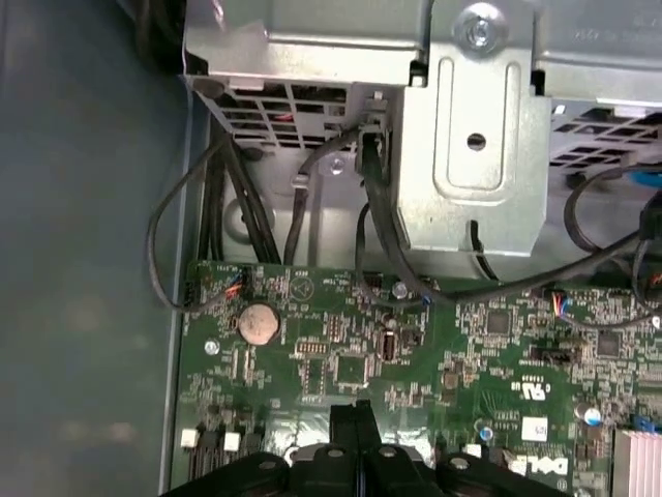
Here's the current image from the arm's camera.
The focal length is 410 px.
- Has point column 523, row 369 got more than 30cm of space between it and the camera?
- No
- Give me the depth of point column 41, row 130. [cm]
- 10.6cm
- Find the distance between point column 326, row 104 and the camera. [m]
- 0.156m
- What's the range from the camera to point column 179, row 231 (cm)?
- 20.5cm
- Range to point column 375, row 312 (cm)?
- 21.2cm
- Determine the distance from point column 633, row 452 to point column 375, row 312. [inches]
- 5.6in
